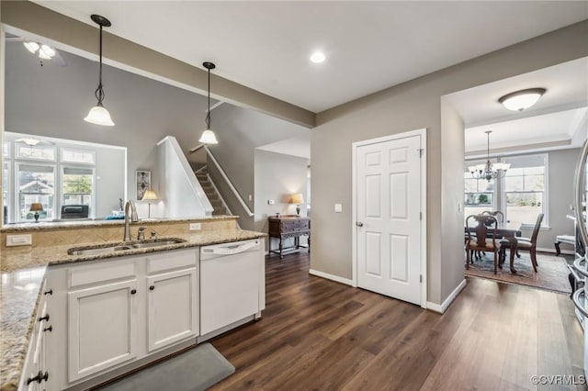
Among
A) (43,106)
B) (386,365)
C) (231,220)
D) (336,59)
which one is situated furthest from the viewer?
(43,106)

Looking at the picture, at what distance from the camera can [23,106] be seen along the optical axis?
16.8ft

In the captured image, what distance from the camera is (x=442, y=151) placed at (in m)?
2.88

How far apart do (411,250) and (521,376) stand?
143 centimetres

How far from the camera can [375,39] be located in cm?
229

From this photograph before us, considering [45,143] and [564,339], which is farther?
[45,143]

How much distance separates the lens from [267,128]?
209 inches

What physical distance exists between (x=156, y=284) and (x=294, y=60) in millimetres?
2484

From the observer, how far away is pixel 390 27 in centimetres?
215

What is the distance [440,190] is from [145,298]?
3087 mm

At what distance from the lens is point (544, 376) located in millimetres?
1813

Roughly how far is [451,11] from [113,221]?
3.43 meters

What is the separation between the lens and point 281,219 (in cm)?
565

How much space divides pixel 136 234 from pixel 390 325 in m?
2.71

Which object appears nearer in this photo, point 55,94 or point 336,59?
point 336,59

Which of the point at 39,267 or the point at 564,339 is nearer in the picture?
the point at 39,267

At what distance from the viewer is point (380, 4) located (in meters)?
1.89

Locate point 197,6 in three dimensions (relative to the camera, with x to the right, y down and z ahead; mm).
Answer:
(-747, -1456, 1922)

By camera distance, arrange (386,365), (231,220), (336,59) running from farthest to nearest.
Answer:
(231,220) → (336,59) → (386,365)

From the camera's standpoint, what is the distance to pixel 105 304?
5.68ft

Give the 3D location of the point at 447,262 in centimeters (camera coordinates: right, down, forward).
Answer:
(189, 82, 306)

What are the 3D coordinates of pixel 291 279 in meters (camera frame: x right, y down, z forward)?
(-0.04, 1.34, 3.97)

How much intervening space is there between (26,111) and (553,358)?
28.9ft
